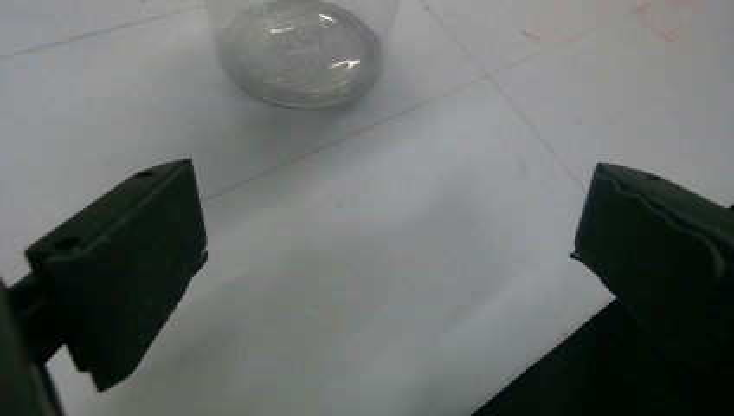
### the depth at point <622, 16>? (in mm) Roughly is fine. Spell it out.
Two hundred twelve millimetres

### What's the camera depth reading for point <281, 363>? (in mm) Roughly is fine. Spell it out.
One hundred fourteen millimetres

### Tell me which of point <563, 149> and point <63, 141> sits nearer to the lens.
Point <63, 141>

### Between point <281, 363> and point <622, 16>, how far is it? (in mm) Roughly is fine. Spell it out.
Two hundred fifty-two millimetres

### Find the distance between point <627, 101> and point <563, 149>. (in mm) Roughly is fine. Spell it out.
Fifty-three millimetres

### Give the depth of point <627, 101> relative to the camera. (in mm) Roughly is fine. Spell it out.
One hundred eighty-five millimetres

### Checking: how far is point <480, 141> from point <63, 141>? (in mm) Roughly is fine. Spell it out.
One hundred sixty millimetres

